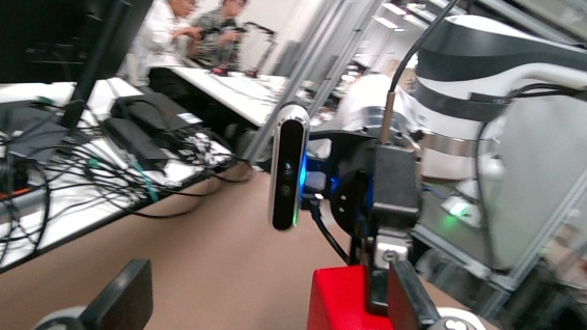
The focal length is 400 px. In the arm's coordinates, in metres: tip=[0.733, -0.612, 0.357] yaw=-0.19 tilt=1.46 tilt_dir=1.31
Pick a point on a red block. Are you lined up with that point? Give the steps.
Red block: pixel (347, 315)
Where the gripper would land if it went straight down: below the picture
Error right in the picture ≈ 0.071 m
Error up in the picture ≈ 0.059 m
Picture right, in the arm's axes = (cos(yaw), sin(yaw)) = (cos(-0.19), sin(-0.19)) = (0.982, -0.189)
Picture up, in the arm's axes = (-sin(yaw), cos(yaw)) = (0.189, 0.982)
Move = error right × picture right + error up × picture up = 0.071 × (0.982, -0.189) + 0.059 × (0.189, 0.982) = (0.081, 0.045) m
Goal = tip + move = (0.733, -0.612) + (0.081, 0.045) = (0.814, -0.567) m
Length of the move = √(0.081² + 0.045²) = 0.093 m
Lined up (within 0.02 m)? 0.093 ≥ 0.02, so no
